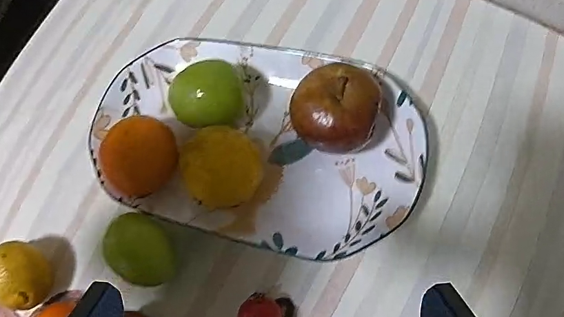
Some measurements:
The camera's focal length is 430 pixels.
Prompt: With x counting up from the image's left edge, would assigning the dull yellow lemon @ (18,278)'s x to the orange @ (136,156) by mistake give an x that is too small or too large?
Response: Too small

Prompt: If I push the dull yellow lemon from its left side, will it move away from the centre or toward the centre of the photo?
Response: Toward the centre

